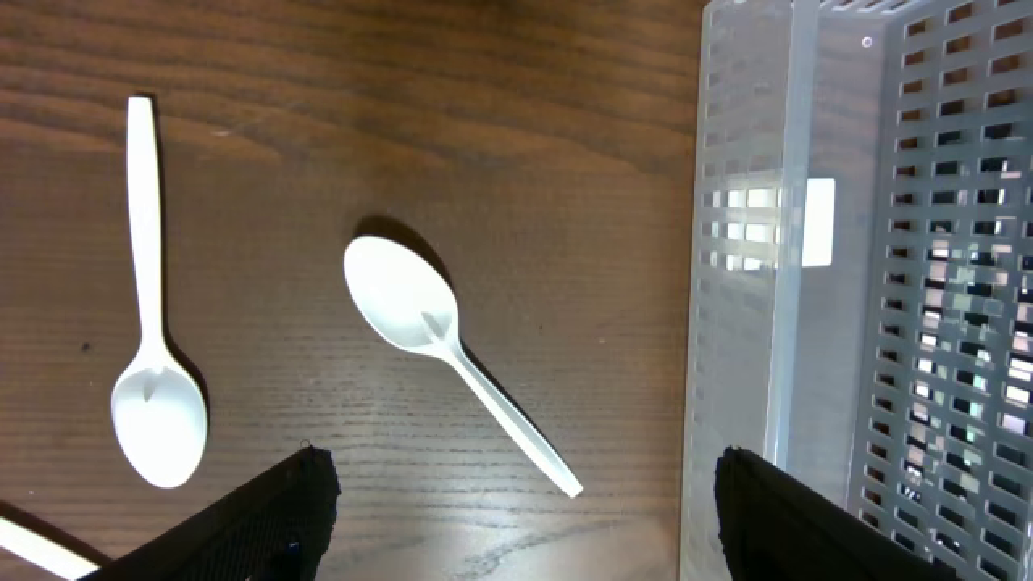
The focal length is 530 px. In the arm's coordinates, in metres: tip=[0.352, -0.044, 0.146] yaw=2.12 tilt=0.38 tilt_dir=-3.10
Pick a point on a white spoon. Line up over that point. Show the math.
White spoon: pixel (454, 355)
Spot straight below the gripper: (455, 324)
Error right in the picture ~ -0.001 m
Error up in the picture ~ -0.015 m
Picture right, in the arm's axes = (cos(yaw), sin(yaw)) = (cos(2.12), sin(2.12)) = (-0.522, 0.853)
Picture up, in the arm's axes = (-sin(yaw), cos(yaw)) = (-0.853, -0.522)
Move = error right * picture right + error up * picture up = -0.001 * (-0.522, 0.853) + (-0.015) * (-0.853, -0.522) = (0.013, 0.007) m
Goal = tip + move = (0.352, -0.044) + (0.013, 0.007) = (0.365, -0.037) m
Length of the move = sqrt(0.013**2 + 0.007**2) = 0.015 m
Lined up before moving (within 0.02 m)? 0.015 < 0.02, so yes
